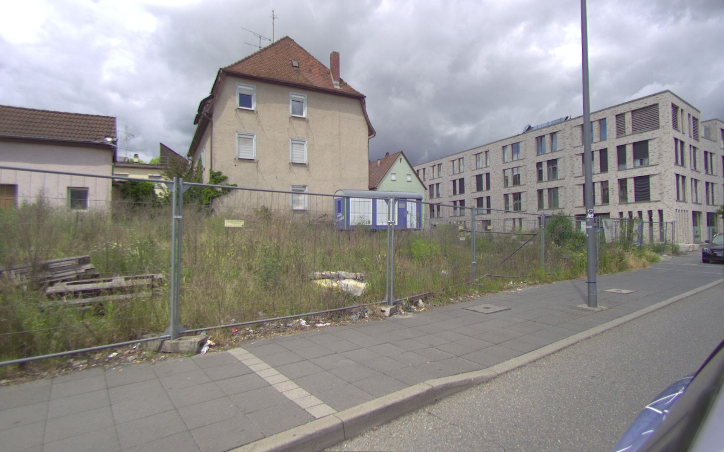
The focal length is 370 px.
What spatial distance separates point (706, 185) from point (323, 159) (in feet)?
142

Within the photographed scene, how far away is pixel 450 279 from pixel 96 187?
15.6 m

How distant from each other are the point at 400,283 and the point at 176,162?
25.3 metres

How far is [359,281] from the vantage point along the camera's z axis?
25.4 ft

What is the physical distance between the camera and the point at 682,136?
3673 cm

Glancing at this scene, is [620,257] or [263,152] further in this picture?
[263,152]

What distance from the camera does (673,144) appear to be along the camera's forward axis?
34984mm

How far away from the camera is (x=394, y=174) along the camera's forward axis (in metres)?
48.5

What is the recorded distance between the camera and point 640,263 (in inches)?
597

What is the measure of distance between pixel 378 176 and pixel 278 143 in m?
26.2

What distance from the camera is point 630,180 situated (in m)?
38.3

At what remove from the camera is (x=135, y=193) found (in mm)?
19100

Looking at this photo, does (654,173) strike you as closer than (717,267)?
No

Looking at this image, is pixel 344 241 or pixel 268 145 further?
pixel 268 145

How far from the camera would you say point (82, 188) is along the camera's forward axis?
52.3 feet

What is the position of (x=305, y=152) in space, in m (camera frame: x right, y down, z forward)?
(-3.40, -4.41, 24.71)

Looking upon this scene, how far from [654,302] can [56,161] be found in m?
20.6

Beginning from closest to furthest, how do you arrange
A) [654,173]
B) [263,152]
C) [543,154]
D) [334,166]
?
[263,152] → [334,166] → [654,173] → [543,154]

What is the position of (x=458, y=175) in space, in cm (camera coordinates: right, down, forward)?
(1659, -731, 6115)

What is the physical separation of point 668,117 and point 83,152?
45.8 m

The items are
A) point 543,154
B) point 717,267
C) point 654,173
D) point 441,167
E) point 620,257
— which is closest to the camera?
point 620,257

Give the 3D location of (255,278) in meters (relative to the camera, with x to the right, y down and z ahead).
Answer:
(-1.87, 1.01, 6.91)

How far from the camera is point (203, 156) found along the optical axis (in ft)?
86.2
